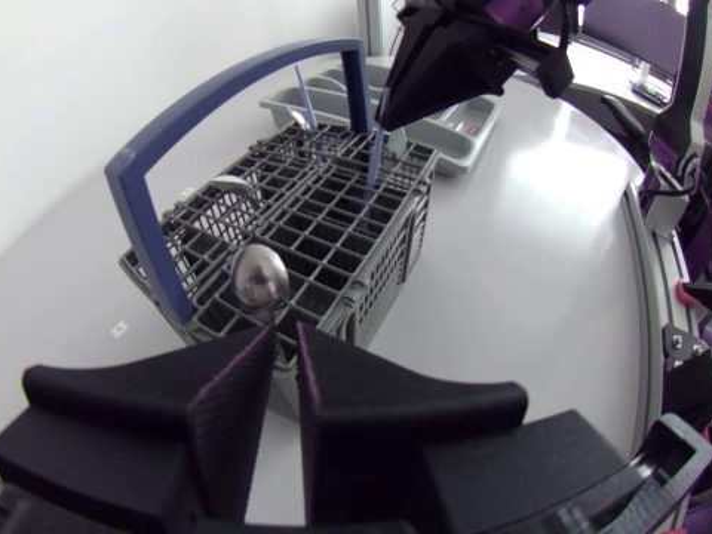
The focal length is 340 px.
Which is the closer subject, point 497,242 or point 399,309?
point 399,309

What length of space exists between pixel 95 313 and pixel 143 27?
566mm

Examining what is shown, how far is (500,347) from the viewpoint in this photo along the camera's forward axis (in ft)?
1.086

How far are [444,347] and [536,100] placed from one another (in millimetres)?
723

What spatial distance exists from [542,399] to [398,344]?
0.557 ft

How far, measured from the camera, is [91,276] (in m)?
0.378

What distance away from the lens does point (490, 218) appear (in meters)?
0.444

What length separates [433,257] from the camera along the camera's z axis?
40.1cm

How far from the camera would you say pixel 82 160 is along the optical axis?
482mm

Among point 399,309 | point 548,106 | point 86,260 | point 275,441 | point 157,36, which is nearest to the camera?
point 275,441

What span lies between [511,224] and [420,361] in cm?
24.3

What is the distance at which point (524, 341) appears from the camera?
0.333 meters

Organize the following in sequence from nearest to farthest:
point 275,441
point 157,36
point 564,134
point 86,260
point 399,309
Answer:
point 275,441 < point 399,309 < point 86,260 < point 157,36 < point 564,134

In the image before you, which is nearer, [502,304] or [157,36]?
[502,304]

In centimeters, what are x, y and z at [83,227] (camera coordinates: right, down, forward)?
(-46.2, -6.0, 43.5)

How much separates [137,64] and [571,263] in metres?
0.842

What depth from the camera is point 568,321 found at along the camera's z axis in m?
0.346

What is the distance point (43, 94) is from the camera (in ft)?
1.137

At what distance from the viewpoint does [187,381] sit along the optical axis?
0.163 feet

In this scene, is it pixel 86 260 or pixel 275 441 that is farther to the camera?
pixel 86 260

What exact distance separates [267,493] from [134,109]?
711 mm

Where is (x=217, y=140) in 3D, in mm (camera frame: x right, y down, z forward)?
(-255, -238, 558)

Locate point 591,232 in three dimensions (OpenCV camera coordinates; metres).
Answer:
(0.372, -0.045, 0.432)
